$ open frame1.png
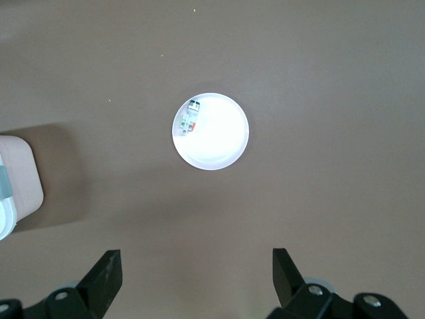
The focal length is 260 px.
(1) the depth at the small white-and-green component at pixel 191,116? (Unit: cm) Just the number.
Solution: 59.7
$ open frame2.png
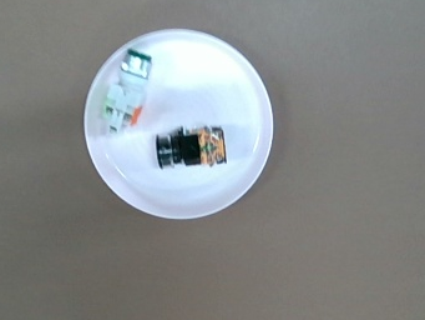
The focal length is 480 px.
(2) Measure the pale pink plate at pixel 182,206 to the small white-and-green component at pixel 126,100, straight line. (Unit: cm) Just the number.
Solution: 12.4
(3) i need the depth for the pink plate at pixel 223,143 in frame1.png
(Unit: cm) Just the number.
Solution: 63.3
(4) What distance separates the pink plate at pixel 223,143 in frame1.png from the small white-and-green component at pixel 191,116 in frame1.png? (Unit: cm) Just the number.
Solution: 10.3
